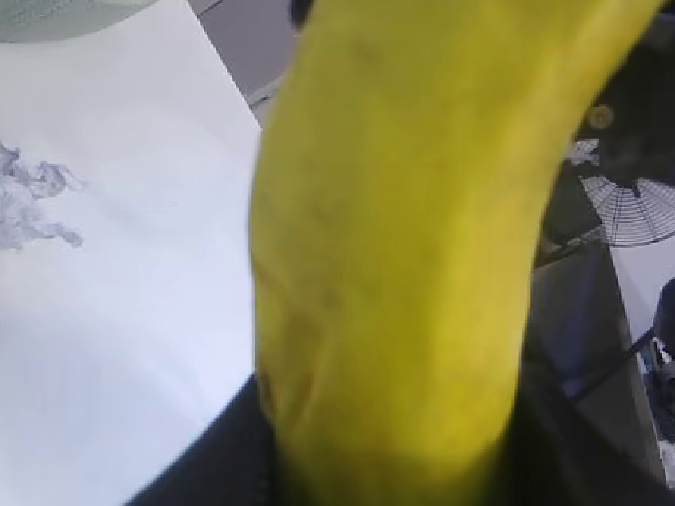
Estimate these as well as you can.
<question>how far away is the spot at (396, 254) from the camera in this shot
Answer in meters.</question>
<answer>0.07 m</answer>
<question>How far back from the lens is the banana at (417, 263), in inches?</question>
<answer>3 in</answer>
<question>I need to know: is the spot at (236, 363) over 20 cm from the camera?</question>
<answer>yes</answer>
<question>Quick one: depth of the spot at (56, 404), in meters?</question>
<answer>0.40 m</answer>
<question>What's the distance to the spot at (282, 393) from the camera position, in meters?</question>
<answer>0.09 m</answer>
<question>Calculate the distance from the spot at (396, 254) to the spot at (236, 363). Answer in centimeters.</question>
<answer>50 cm</answer>
